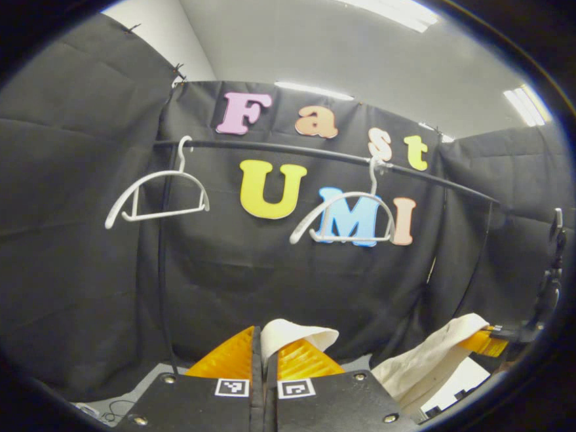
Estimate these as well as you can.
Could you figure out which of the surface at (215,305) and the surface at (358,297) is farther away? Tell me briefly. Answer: the surface at (358,297)
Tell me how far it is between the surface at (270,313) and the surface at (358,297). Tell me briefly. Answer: approx 54.8 centimetres
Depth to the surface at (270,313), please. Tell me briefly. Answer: Looks like 106.2 centimetres.
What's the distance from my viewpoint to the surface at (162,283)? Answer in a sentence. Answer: The camera is 46.5 centimetres from the surface at (162,283).
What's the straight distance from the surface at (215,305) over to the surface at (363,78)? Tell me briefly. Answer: Best guess: 308.9 centimetres.
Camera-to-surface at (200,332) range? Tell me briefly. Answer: 98.6 centimetres, roughly.
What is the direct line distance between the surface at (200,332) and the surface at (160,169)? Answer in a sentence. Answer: They're about 109.5 centimetres apart.
